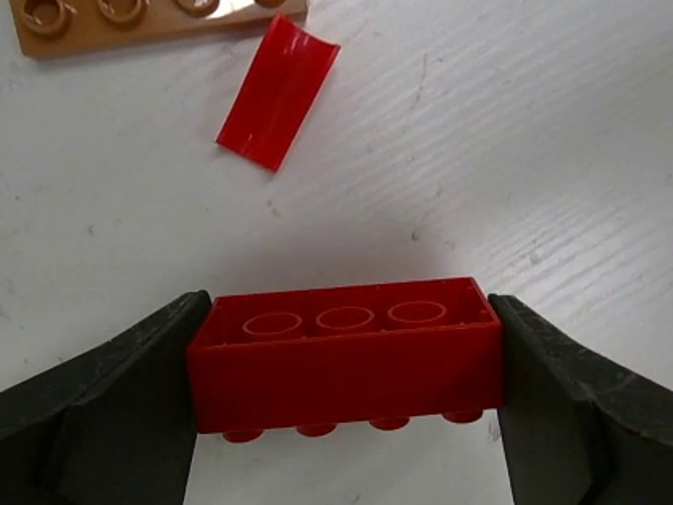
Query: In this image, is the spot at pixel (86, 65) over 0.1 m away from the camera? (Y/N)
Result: Y
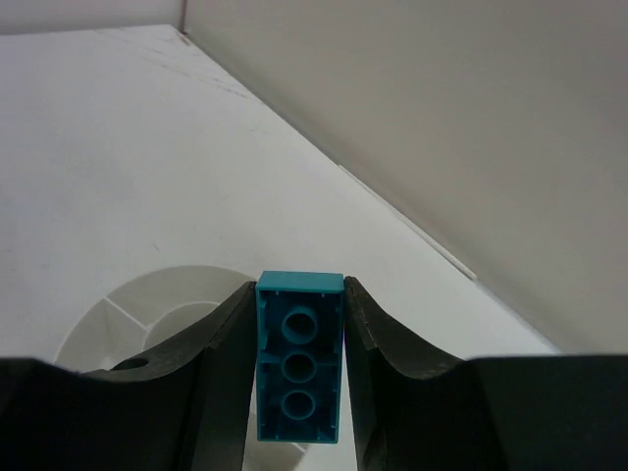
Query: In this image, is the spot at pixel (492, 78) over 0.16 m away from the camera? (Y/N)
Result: Y
